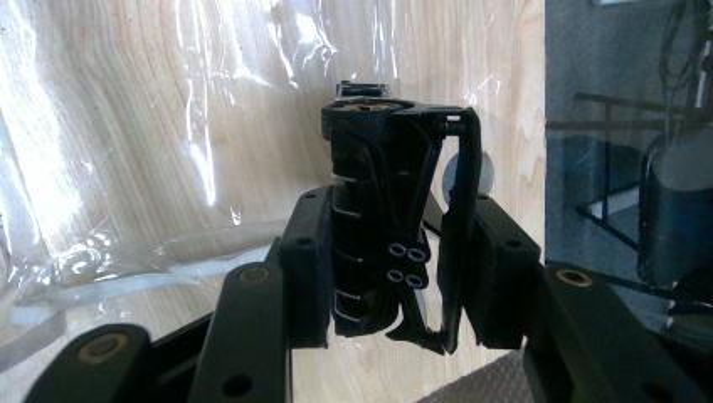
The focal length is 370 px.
Between the black ribbed plastic clip located at (x=379, y=168) and point (x=100, y=321), the one more in the foreground is the black ribbed plastic clip located at (x=379, y=168).
Between point (x=530, y=31) and point (x=246, y=178), the one more in the foreground is point (x=246, y=178).
Between point (x=158, y=358) and point (x=567, y=257), the nearer to the camera turns out to be point (x=158, y=358).
Point (x=542, y=47) lies at roughly 276 mm from the camera.
The range from the camera to point (x=296, y=41) is 197 mm.
From point (x=567, y=257) to the black ribbed plastic clip located at (x=379, y=168) it is 1581 mm.
The 3D distance between point (x=530, y=31) and point (x=542, y=47) comes to 18 mm.
